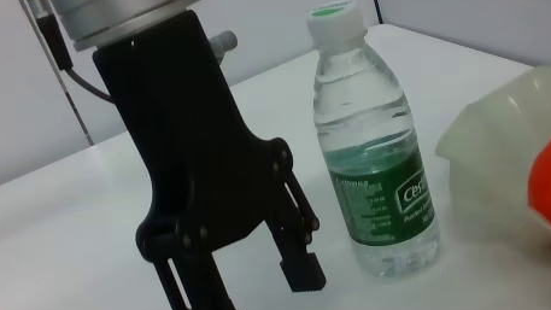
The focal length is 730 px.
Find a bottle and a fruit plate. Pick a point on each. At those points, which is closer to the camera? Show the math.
Bottle: pixel (364, 123), depth ≈ 42.9 cm
Fruit plate: pixel (493, 141), depth ≈ 52.1 cm
Comparison: 42.9 < 52.1
Closer to the camera: bottle
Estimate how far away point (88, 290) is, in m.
0.583
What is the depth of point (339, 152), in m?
0.441
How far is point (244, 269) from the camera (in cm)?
54.2
